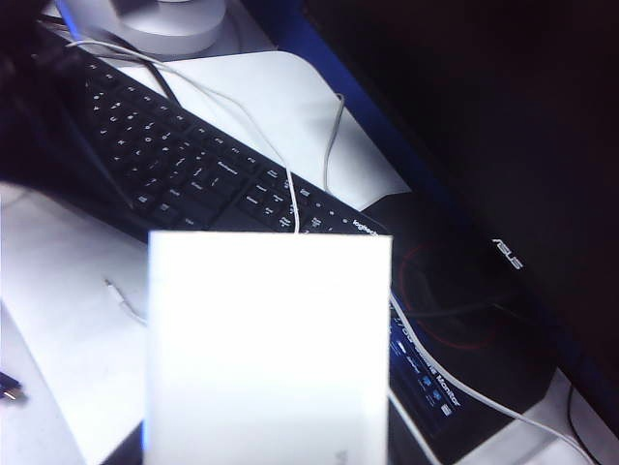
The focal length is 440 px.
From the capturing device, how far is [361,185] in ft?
1.871

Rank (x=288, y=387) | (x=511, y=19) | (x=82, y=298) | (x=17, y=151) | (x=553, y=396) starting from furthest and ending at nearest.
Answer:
1. (x=553, y=396)
2. (x=82, y=298)
3. (x=511, y=19)
4. (x=17, y=151)
5. (x=288, y=387)

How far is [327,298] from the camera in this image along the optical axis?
0.268ft

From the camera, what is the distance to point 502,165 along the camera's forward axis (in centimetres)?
33.5

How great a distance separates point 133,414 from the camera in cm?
33.1

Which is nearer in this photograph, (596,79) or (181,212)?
(596,79)

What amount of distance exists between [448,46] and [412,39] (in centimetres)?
3.4

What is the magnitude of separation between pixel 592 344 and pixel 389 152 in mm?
347

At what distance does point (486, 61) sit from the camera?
0.316 m

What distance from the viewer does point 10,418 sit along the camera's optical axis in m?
0.316

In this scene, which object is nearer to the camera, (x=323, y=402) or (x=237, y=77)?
(x=323, y=402)

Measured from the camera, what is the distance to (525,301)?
51.2cm

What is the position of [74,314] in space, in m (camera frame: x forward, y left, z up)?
(0.355, 0.193, -0.067)

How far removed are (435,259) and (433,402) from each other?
0.517 ft

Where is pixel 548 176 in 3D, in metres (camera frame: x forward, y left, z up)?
(0.311, -0.164, 0.038)

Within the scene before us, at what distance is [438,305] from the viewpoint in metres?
0.478

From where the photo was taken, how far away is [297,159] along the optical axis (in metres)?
0.554

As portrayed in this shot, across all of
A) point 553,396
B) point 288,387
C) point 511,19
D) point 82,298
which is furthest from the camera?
point 553,396

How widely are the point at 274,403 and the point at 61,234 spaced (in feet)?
1.227

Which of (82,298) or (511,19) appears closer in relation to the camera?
(511,19)

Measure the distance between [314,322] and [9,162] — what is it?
0.234 meters

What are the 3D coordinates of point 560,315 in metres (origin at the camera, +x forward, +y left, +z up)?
(0.343, -0.190, -0.065)

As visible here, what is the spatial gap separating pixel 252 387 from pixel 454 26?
1.062 feet
